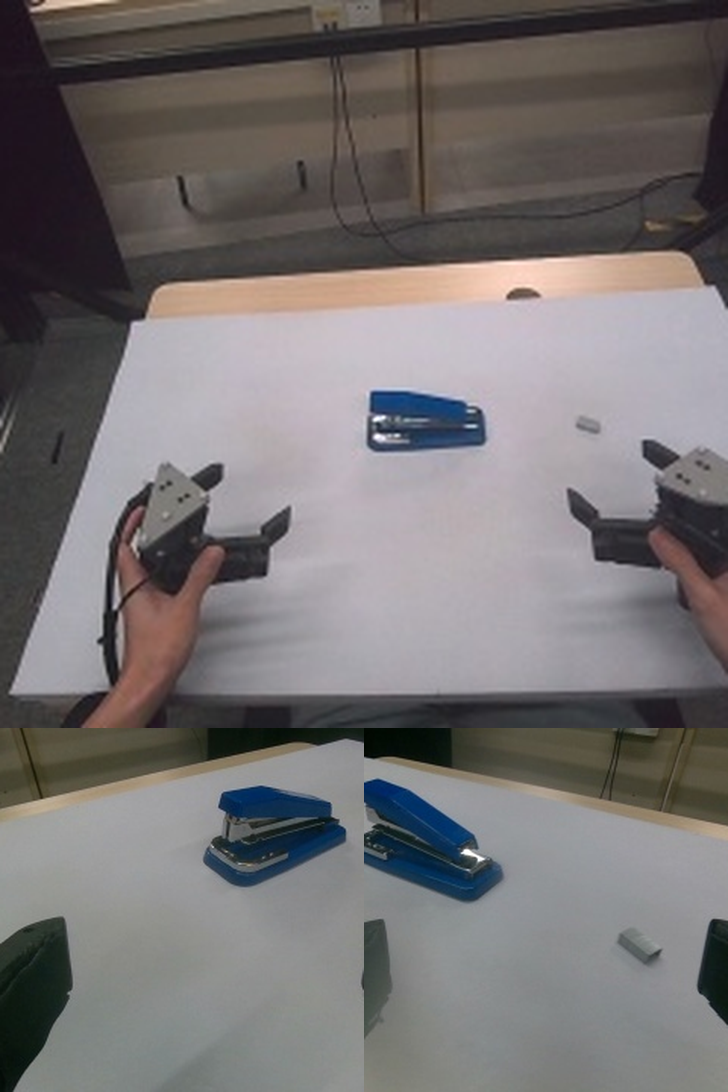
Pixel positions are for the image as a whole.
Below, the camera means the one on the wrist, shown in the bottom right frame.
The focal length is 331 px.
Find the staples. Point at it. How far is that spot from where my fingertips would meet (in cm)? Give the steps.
Where the fingertips would meet: pixel (539, 928), depth ≈ 11.2 cm
Staples: pixel (640, 945), depth ≈ 20.4 cm
Ahead = object depth - fingertip depth = 20.4 - 11.2 = 9.2 cm
Right of the fingertips ≈ 7.0 cm
Down from the fingertips ≈ 1.6 cm
Distance = √(ahead² + right² + down²) = √(9.2² + 7.0² + 1.6²) = 11.7 cm
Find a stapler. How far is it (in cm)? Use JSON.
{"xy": [424, 842], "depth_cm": 25.9}
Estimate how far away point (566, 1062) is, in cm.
15.0
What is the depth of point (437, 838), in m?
0.245
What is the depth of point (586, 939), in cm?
21.5
